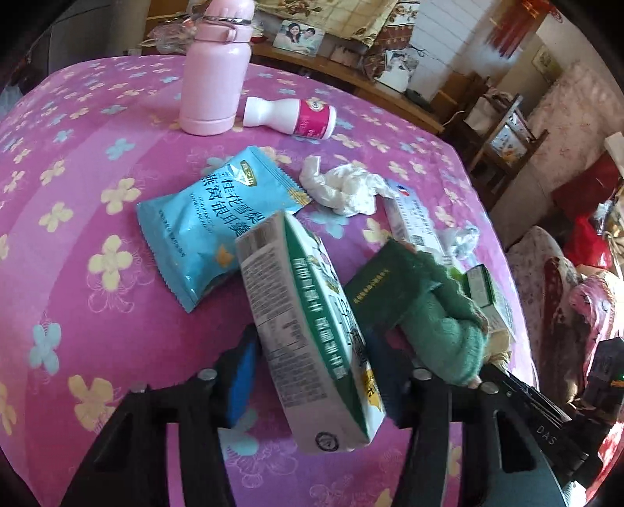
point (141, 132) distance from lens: 18.9 cm.
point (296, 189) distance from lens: 18.5 cm.
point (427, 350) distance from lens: 14.6 cm.
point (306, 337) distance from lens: 9.7 cm.
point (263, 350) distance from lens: 11.1 cm.
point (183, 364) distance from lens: 11.2 cm.
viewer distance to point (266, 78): 38.1 cm.
